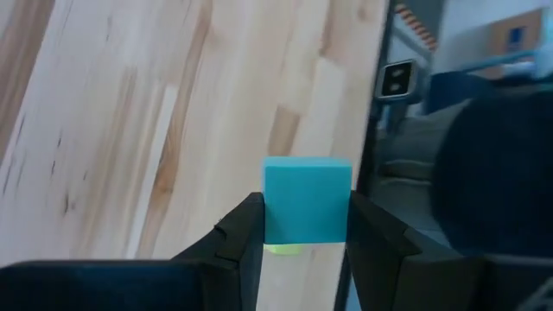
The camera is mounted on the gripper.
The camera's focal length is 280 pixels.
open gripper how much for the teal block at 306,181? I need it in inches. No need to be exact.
1 inch
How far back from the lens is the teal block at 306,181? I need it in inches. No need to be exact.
4 inches
